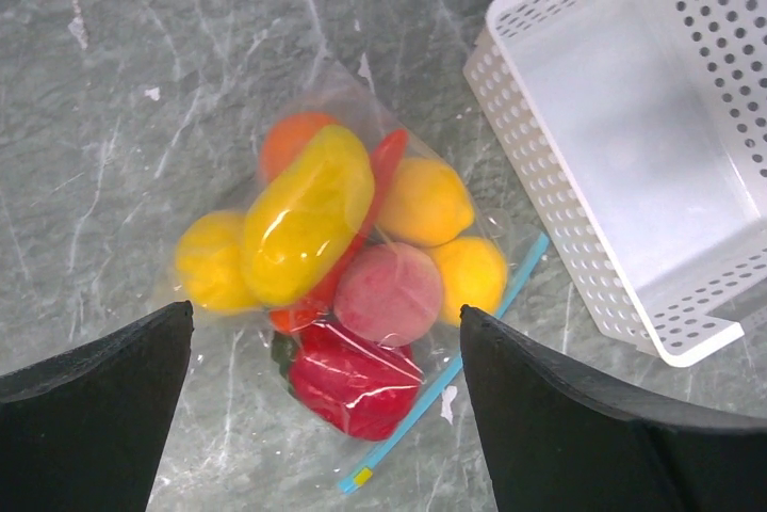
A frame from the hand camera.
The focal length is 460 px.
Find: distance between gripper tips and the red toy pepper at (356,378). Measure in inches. 7.1 inches
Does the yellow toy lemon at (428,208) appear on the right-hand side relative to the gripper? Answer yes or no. yes
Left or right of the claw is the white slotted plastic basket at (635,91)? right
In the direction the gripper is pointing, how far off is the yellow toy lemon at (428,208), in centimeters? 15.8 centimeters
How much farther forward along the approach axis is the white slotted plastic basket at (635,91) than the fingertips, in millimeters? 301 millimeters
